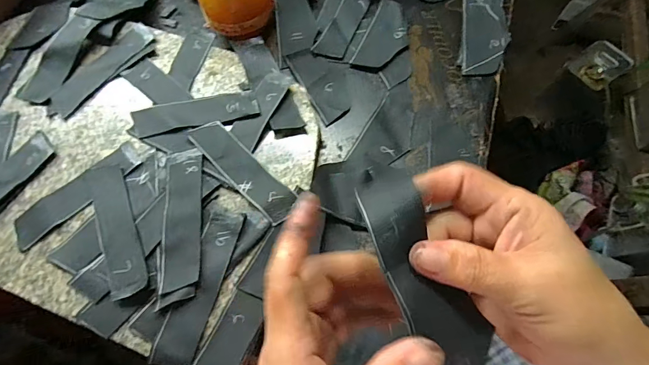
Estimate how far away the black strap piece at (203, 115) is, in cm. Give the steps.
Edges: (132, 127), (257, 102)
True span ≈ 11.9 cm
Span in the image = √((257 - 132)² + (127 - 102)²) = 127 px
Focal length ≈ 380 px
Depth = focal length · true span / span in the image = 380 · 11.9 / 127 = 35.6 cm
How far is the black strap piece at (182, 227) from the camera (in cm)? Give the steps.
Edges: (185, 151), (176, 300)
True span ≈ 12.1 cm
Span in the image = √((185 - 176)² + (300 - 151)²) = 149 px
Depth = focal length · true span / span in the image = 380 · 12.1 / 149 = 30.9 cm
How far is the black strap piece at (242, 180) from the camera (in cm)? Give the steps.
Edges: (194, 129), (287, 216)
True span ≈ 11.0 cm
Span in the image = √((287 - 194)² + (216 - 129)²) = 127 px
Depth = focal length · true span / span in the image = 380 · 11.0 / 127 = 32.9 cm
